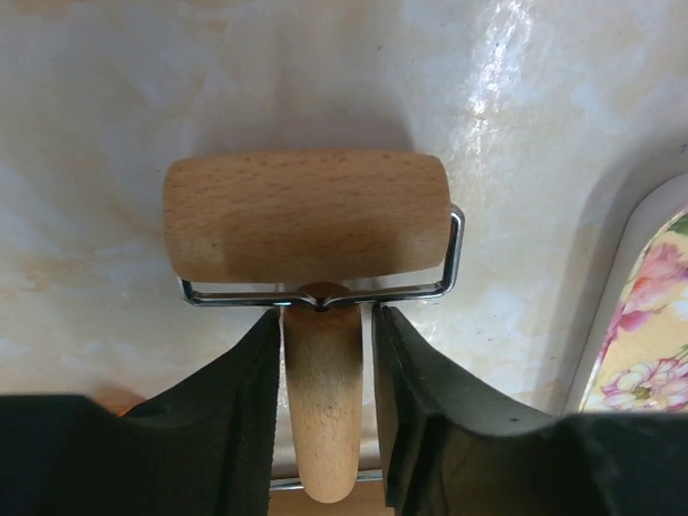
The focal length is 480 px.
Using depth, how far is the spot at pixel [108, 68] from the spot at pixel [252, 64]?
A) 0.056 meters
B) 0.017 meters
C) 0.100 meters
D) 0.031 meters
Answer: D
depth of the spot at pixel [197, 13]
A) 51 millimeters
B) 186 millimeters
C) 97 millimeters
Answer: C
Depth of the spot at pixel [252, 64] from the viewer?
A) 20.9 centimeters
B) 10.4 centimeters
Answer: B
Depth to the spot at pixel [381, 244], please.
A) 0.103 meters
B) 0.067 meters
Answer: A
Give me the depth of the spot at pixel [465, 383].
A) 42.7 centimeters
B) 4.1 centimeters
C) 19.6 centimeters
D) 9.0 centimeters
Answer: D
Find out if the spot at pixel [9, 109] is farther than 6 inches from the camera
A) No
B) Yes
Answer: A
